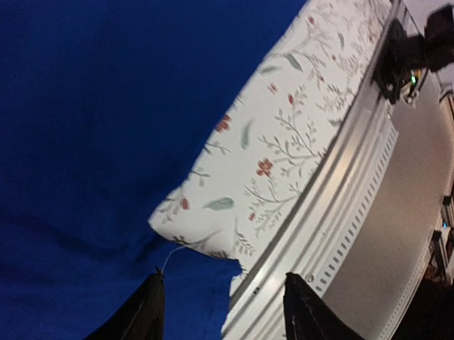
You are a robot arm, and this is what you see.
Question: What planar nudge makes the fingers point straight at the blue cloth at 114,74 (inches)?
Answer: 3.4 in to the left / 2.6 in up.

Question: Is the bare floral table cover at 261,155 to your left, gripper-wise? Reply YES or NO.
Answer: NO.

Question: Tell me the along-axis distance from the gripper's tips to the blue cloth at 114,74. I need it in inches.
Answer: 5.1 in.

